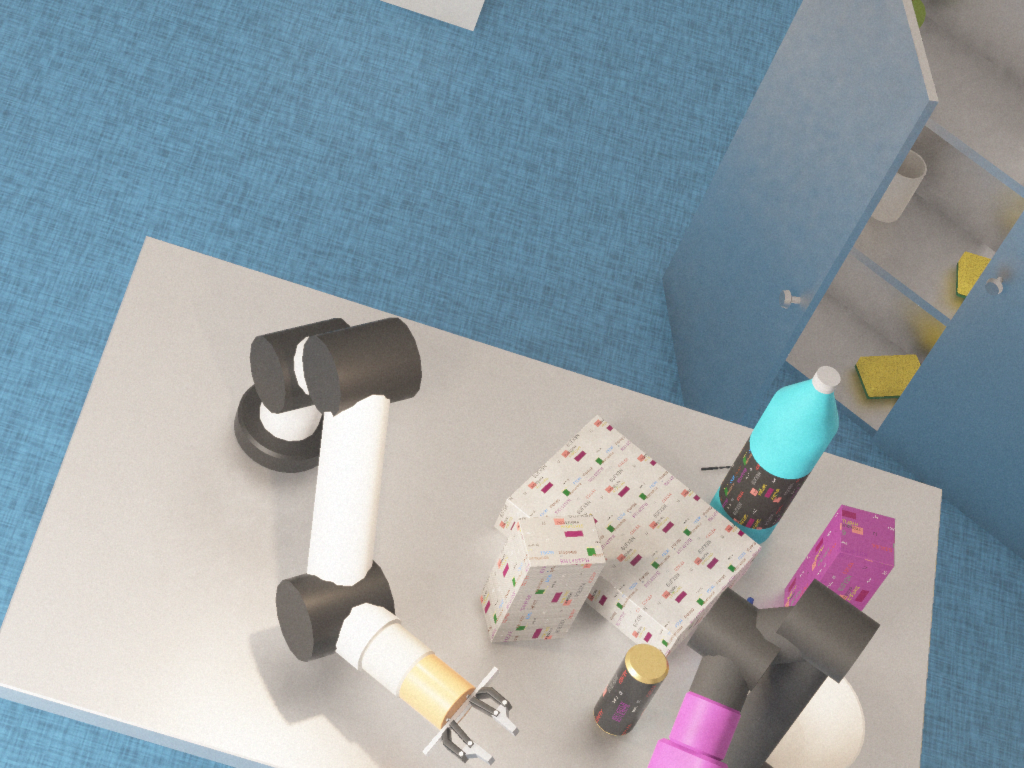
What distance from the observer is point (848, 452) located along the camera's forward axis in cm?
418.2

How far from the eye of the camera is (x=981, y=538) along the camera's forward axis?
4.148 metres

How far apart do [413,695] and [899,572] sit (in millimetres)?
774

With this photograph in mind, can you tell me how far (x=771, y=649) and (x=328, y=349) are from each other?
61.2 cm

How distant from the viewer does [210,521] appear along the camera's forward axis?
2.979 meters

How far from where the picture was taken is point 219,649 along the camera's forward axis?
2878 millimetres

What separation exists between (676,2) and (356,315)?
171.9cm

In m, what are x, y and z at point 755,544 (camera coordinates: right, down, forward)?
(0.305, 0.201, 3.102)

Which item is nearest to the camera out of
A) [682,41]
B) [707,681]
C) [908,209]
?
[707,681]

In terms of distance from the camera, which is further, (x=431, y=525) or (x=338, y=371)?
(x=431, y=525)

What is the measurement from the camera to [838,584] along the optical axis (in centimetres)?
300.8

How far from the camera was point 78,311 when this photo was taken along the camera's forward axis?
3.922 m

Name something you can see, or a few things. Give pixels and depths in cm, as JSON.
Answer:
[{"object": "box", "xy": [848, 557], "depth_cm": 296.3}, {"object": "can", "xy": [631, 689], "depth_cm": 287.0}]

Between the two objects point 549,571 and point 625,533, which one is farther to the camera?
point 625,533

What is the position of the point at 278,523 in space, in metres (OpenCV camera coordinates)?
(-0.283, 0.169, 3.004)

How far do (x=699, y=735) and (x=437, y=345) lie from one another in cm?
84.8

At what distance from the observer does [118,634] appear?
2.854 m

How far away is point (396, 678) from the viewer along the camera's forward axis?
2765 mm
